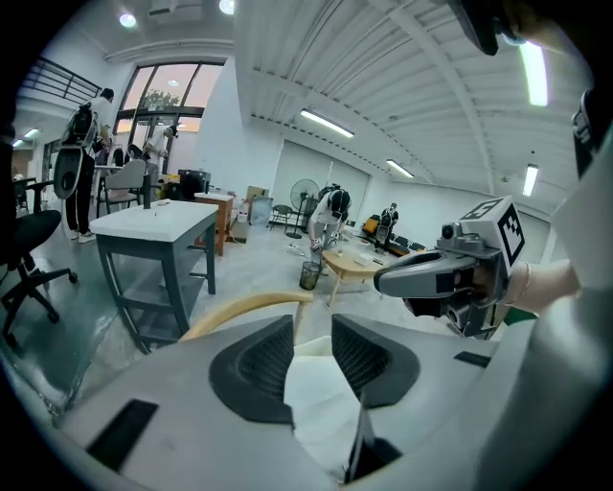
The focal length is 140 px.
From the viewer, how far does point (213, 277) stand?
3.565 feet

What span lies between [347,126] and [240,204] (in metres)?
3.192

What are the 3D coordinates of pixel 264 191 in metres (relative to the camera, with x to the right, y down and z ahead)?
(-1.330, -1.572, 3.952)

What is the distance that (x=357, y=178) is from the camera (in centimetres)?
489.6

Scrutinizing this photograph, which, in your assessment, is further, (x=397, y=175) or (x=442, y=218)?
(x=397, y=175)

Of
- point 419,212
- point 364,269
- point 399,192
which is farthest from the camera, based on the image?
point 399,192

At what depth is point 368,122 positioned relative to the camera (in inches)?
91.84

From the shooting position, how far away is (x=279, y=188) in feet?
13.548

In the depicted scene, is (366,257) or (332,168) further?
(332,168)

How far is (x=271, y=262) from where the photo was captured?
2.042m

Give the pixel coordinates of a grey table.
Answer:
[158, 225]

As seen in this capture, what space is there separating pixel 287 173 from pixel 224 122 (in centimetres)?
231.9

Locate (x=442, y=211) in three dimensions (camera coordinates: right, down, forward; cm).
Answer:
(412.7, -106.1, 352.7)

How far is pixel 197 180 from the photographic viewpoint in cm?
254.4

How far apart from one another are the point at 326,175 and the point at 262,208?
7.813ft

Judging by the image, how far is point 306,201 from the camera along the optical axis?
4081mm

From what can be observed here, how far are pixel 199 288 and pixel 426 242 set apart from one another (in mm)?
5526

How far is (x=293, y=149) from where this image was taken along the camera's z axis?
3.836m

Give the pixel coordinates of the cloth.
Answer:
(321, 398)
